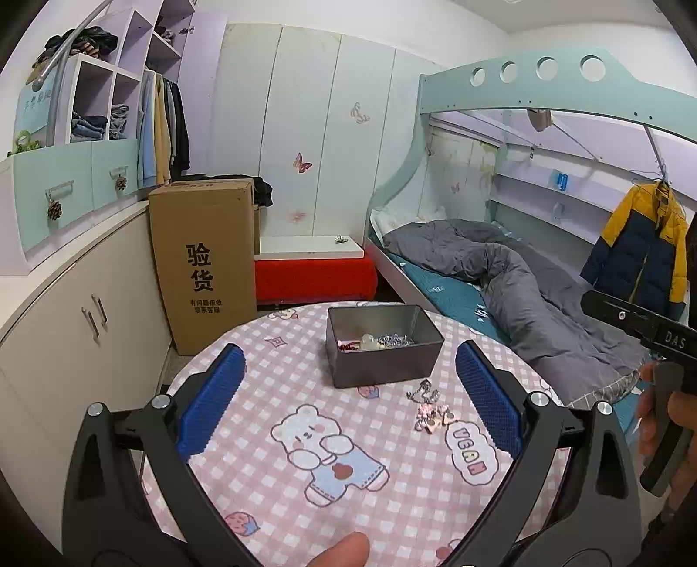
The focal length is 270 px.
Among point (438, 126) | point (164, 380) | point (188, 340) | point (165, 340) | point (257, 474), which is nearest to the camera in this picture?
point (257, 474)

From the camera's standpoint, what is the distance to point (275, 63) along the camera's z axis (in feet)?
4.167

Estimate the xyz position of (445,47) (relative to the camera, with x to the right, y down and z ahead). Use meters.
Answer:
(0.740, -1.734, 1.472)

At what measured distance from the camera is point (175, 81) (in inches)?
41.05

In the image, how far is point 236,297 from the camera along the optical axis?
3.696ft

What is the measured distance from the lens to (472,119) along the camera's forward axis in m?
1.728

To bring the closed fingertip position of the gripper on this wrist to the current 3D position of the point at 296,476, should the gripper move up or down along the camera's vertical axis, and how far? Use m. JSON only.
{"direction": "down", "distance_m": 0.169}

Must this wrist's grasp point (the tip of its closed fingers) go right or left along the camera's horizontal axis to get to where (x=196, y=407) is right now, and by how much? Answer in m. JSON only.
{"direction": "left", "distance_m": 0.048}

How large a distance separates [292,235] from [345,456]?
1678 mm

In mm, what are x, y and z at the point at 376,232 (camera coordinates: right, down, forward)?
(170, -239, 1763)

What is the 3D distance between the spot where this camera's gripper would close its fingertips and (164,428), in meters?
0.095

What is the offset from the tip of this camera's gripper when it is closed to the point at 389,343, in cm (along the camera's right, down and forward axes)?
(6.0, 8.2, 27.8)

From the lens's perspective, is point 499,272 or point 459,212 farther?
point 459,212

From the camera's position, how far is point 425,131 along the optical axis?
1.727 m

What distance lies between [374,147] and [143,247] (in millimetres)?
1517

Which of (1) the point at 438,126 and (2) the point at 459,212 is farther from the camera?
(2) the point at 459,212

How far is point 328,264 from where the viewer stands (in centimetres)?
156.8

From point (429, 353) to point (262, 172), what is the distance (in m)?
1.581

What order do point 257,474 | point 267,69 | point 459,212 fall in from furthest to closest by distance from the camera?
point 459,212 → point 267,69 → point 257,474

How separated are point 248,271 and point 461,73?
61.31 inches

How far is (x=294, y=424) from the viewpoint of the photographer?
26.3 centimetres

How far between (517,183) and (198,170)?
91.92 inches

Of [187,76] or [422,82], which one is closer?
[187,76]

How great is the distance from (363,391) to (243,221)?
873 millimetres

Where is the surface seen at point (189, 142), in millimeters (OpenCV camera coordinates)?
(-950, -743, 1252)

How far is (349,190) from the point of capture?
179.2 cm

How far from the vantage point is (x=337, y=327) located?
0.391m
